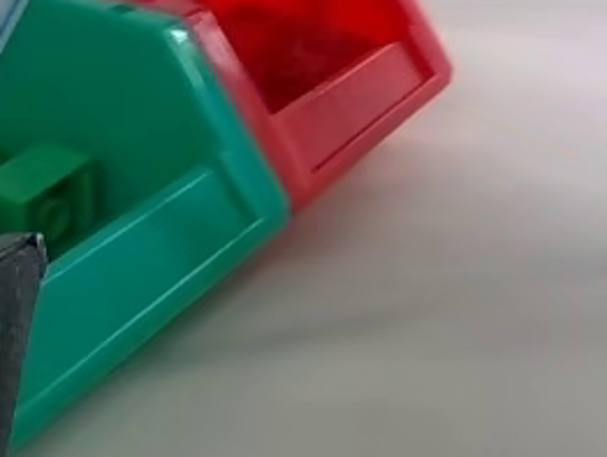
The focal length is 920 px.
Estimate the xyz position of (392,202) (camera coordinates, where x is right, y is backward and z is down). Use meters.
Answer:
(0.032, -0.327, -0.009)

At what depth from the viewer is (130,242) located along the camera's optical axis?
0.756 feet

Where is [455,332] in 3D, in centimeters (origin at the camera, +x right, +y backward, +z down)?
(4.4, -27.0, 3.1)

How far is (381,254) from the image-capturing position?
301mm

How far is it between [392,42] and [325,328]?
0.139 meters

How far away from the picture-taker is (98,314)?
0.218 meters

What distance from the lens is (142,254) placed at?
23.2 centimetres

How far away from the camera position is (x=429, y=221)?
319 mm

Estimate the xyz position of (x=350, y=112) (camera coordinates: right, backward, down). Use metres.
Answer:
(0.016, -0.309, -0.039)

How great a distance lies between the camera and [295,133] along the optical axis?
0.283 metres

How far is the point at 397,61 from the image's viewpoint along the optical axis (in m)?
0.341

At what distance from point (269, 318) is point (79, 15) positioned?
4.21 inches

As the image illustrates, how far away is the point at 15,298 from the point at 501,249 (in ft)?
0.772

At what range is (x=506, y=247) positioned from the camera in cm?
30.9

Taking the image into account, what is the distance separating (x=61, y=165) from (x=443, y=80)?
0.154m

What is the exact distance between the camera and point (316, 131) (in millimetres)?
292
